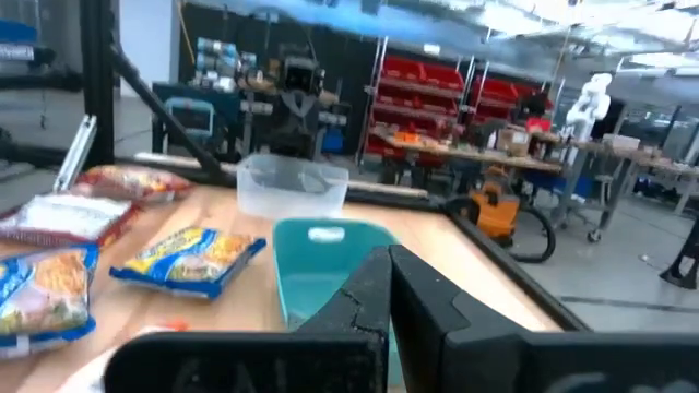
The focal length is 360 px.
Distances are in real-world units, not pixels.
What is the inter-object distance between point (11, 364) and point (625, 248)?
4.459 meters

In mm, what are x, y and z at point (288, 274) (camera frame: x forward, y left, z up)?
(431, 76, -93)

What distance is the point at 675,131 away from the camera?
4006 mm

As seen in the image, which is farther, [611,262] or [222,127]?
[611,262]

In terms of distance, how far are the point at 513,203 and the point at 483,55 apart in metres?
2.797

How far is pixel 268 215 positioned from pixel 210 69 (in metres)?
2.415

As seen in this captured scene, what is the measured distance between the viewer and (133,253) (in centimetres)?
43.6

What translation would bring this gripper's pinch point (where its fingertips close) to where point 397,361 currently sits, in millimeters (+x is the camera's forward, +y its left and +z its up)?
(180, -27, -116)

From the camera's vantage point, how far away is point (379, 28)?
469.4 centimetres

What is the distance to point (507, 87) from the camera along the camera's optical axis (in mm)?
4792

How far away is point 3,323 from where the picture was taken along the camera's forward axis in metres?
0.256

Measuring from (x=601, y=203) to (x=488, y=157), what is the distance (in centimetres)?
137.9

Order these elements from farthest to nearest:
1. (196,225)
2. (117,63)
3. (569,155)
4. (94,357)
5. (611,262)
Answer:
(569,155) → (611,262) → (117,63) → (196,225) → (94,357)

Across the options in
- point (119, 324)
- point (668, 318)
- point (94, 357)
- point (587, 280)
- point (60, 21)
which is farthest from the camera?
point (60, 21)

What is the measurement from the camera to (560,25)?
4.704m

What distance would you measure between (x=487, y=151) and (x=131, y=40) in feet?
14.460

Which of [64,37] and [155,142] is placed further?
[64,37]

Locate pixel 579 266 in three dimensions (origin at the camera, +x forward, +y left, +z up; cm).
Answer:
(287.3, -187.4, -56.5)

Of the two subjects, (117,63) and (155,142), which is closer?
(117,63)

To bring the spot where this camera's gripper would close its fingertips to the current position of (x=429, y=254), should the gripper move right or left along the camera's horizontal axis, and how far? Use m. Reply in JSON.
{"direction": "right", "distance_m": 0.121}

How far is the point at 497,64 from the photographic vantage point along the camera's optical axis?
4911mm

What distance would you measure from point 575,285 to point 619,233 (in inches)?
81.07

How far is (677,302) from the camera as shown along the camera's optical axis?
2.554 metres

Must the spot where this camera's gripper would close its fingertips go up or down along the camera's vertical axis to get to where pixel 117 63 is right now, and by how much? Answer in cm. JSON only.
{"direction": "up", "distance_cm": 25.8}

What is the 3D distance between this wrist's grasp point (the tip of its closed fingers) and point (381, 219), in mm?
603

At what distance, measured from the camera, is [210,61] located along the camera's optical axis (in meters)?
2.596

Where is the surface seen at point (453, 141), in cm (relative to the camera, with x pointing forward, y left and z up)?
(339.2, -98.7, 54.8)
